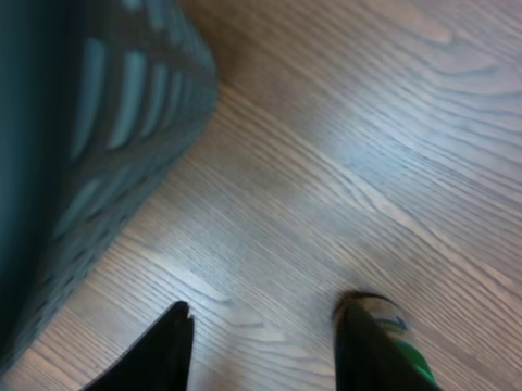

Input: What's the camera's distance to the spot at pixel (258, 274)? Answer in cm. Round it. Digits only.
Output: 32
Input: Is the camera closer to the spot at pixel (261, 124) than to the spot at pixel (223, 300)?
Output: Yes
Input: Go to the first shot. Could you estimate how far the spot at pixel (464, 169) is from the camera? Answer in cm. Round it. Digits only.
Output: 28
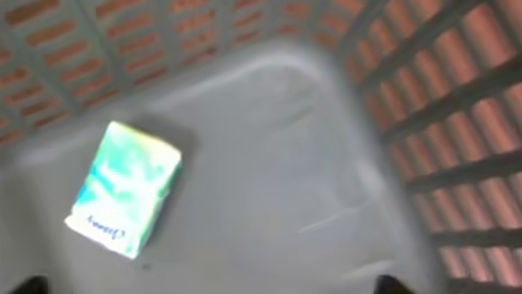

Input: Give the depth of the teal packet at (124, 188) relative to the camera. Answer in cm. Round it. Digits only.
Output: 30
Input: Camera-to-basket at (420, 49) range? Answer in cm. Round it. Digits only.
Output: 25
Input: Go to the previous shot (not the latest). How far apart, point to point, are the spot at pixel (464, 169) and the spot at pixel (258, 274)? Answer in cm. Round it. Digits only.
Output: 19
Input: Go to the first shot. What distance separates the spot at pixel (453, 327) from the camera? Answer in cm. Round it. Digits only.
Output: 31
